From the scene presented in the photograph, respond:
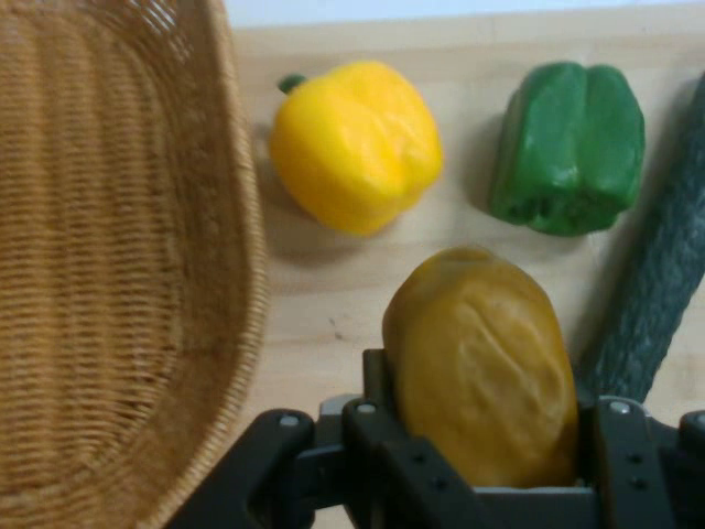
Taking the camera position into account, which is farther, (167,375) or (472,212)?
(472,212)

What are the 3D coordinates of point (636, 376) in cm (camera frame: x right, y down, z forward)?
(13.1, 5.2, 31.1)

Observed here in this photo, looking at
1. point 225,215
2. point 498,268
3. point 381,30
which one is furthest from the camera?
point 381,30

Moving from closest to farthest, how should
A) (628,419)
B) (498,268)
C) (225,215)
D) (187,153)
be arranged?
(628,419), (498,268), (225,215), (187,153)

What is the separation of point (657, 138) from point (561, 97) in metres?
0.099

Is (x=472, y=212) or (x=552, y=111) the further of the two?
(x=472, y=212)

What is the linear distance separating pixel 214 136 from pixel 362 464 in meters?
0.233

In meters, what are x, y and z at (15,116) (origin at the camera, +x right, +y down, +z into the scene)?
(-0.182, -0.080, 0.363)

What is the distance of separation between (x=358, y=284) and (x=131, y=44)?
0.186m

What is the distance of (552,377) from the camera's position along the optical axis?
141 mm

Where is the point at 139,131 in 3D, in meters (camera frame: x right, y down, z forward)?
(-0.116, -0.072, 0.364)

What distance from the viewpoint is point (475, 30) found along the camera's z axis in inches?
15.79

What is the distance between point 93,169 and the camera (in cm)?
35.6

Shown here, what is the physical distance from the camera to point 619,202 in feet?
1.025

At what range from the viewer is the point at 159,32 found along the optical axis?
0.364 m

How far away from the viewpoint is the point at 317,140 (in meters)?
0.305

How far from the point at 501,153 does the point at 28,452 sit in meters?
0.270

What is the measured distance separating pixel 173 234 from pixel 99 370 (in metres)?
0.077

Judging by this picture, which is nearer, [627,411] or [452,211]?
[627,411]

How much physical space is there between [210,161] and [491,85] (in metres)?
0.170

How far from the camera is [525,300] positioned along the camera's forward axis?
0.496 feet

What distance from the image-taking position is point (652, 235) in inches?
13.36

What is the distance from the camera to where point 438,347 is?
0.144 m
